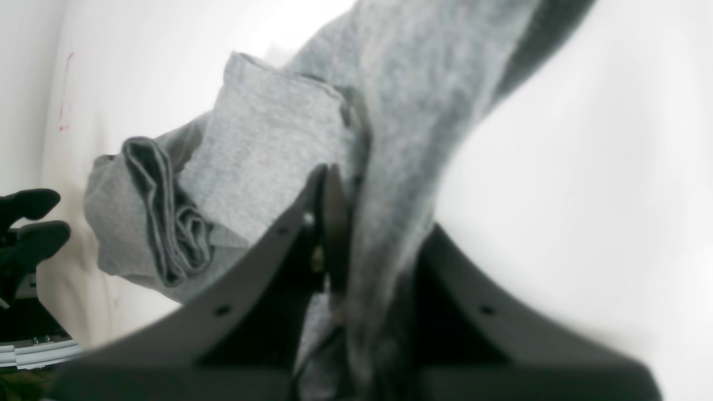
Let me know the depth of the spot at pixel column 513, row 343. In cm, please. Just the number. 5.2
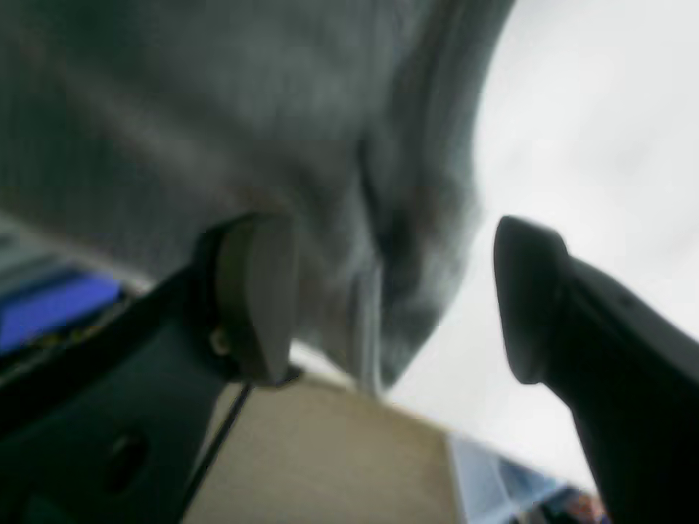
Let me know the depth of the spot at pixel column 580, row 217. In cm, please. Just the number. 15.9
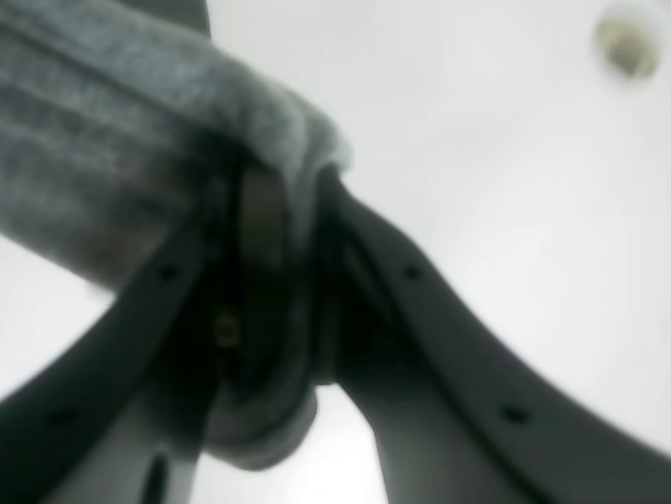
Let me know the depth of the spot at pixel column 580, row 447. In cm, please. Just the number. 5.7
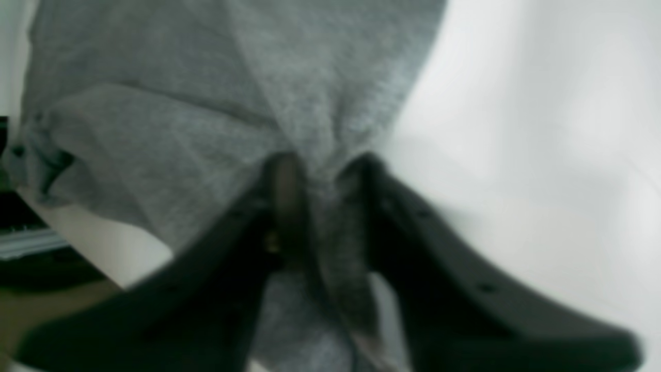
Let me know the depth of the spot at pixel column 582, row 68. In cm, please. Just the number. 10.6
